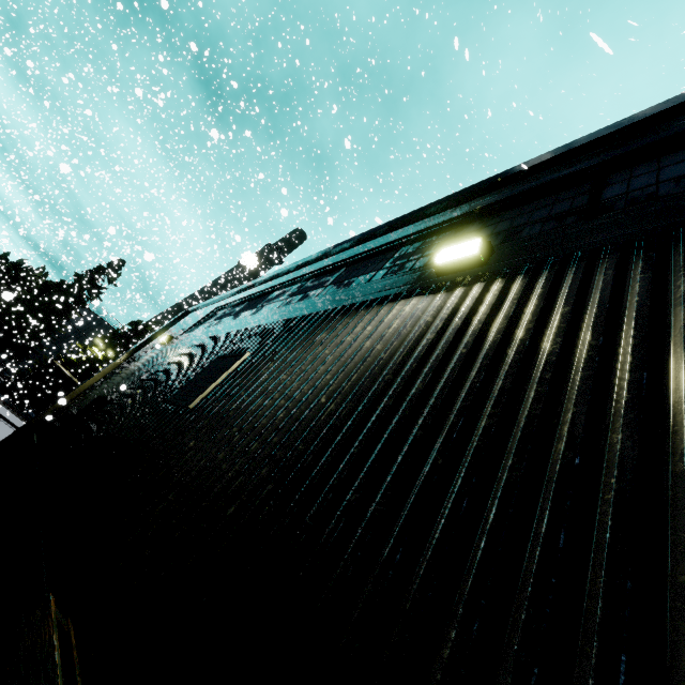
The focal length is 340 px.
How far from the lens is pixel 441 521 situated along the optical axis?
51.8 inches

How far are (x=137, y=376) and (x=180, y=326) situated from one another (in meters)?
4.02

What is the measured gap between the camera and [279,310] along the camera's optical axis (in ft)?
18.7

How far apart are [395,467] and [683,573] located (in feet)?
3.27

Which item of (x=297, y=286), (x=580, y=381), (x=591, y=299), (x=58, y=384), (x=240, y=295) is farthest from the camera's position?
(x=58, y=384)

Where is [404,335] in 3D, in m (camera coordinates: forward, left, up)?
(2.71, -0.49, 0.05)

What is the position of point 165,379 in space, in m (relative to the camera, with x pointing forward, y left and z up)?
(6.07, 3.14, -0.65)

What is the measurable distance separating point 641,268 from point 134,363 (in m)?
11.5

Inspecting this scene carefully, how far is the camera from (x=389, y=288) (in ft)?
12.4

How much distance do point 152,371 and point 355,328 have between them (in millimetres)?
5879

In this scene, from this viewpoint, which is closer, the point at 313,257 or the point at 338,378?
the point at 338,378

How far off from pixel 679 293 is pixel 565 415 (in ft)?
2.87

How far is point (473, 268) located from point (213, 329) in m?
6.22

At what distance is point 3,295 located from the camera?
6.68m

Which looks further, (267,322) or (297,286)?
(297,286)

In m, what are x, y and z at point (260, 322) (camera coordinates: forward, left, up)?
(5.75, 1.38, 0.33)

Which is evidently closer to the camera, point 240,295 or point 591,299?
point 591,299

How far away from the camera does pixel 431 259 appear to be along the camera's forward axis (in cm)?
428

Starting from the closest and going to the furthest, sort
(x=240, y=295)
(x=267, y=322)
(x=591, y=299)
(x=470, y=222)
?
(x=591, y=299) < (x=470, y=222) < (x=267, y=322) < (x=240, y=295)

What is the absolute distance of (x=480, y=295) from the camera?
2584 mm

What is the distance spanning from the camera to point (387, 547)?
1.35 m

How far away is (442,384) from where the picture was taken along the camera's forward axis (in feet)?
6.47

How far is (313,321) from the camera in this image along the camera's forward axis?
4.26 m
